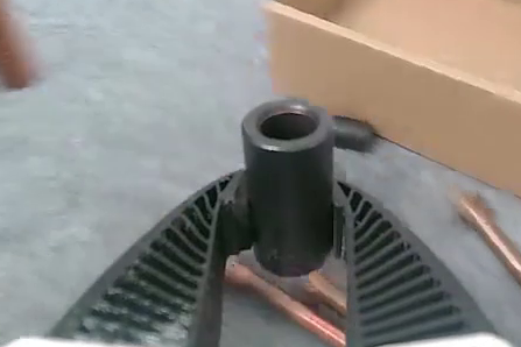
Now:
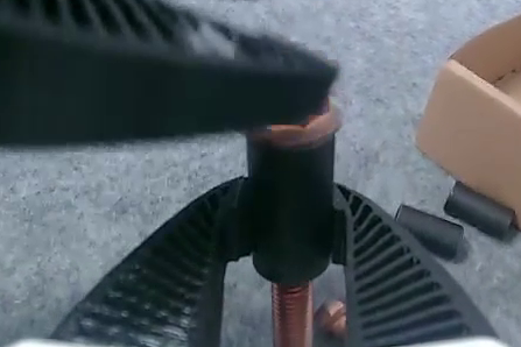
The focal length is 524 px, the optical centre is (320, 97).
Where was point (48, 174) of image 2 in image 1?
out of view
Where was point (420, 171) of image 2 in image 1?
hidden
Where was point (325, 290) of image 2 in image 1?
hidden
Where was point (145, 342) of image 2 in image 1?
on the gripper
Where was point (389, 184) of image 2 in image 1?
hidden
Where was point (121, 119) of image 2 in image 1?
on the gripper
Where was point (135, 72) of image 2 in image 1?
on the gripper
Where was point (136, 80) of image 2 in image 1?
on the gripper
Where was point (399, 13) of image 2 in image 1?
out of view
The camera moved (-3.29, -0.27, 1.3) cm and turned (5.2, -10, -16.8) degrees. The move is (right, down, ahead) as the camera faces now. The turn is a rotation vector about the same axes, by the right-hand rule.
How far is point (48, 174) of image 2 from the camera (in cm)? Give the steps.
Match in image 1: out of view, so can't triangulate
Depth by eye: about 27.6 cm
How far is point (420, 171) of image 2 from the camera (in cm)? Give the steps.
Match in image 1: hidden, so can't triangulate
Depth by eye: about 31.6 cm
